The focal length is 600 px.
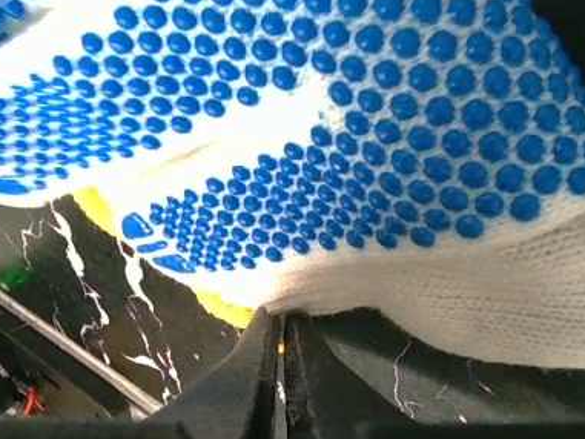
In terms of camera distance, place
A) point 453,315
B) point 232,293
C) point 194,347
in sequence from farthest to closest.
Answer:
1. point 194,347
2. point 232,293
3. point 453,315

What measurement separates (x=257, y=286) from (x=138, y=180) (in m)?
0.034

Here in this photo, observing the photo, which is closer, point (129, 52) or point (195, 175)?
point (129, 52)

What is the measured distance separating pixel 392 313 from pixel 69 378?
20.2 centimetres

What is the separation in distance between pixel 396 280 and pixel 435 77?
0.136 ft

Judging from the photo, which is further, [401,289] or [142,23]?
[401,289]

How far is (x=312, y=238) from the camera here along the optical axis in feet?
0.357

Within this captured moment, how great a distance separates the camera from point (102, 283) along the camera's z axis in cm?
21.2

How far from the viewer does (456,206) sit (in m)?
0.090

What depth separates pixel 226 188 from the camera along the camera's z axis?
0.106 meters

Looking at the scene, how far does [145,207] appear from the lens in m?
0.120

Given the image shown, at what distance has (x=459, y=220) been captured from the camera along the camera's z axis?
0.091 metres

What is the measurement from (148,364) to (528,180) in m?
0.181

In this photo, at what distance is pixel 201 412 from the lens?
0.081 metres

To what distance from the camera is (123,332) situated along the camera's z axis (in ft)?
0.740

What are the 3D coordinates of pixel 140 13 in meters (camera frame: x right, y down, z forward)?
(-0.021, -0.028, 0.083)

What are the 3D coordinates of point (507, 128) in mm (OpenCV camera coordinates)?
(28, -12, 80)

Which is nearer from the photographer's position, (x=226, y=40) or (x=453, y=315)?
(x=226, y=40)

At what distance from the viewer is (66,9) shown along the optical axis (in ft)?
0.276

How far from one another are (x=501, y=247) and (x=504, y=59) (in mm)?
29

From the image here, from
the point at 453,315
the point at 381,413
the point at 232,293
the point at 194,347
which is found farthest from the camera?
the point at 194,347

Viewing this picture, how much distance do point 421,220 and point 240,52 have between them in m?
0.037

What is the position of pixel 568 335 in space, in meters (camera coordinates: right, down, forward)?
(0.044, 0.018, 0.094)
